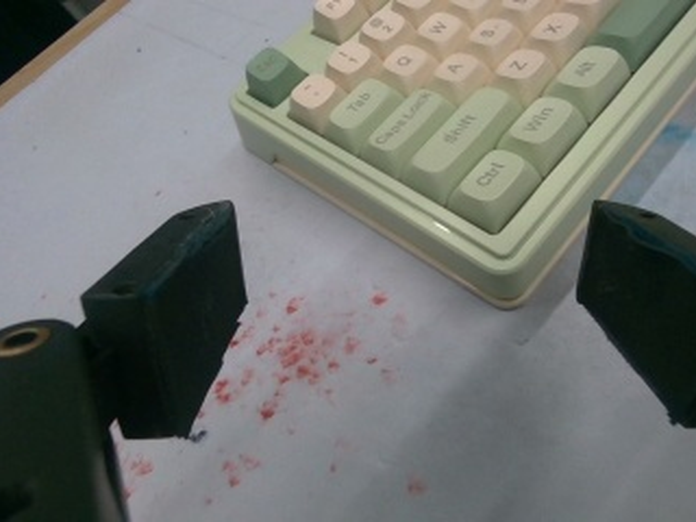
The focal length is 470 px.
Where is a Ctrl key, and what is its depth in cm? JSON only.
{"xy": [277, 75], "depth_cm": 17.7}
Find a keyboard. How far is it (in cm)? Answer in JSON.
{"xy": [462, 114], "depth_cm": 14.7}
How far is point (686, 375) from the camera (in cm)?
7.7
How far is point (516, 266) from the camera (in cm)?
12.7
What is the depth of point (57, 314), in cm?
20.2
